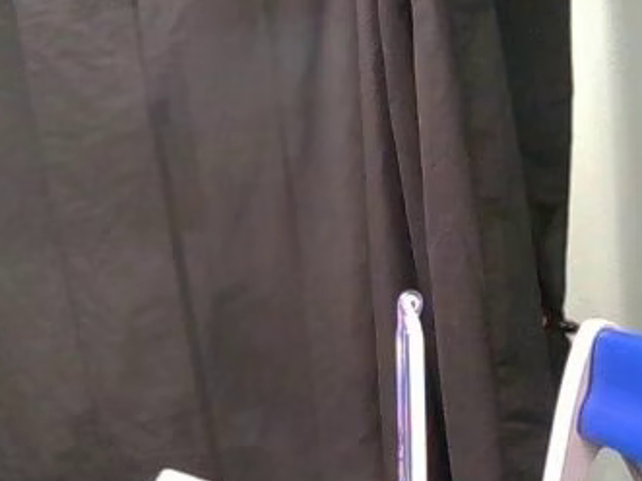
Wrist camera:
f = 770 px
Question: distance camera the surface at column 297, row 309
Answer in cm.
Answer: 117 cm

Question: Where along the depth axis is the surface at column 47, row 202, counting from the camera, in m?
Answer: 1.22 m

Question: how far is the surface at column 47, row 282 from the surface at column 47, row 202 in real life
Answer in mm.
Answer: 124 mm

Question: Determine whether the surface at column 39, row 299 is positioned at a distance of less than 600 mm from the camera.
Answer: no

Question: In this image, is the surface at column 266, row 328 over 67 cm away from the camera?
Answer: yes

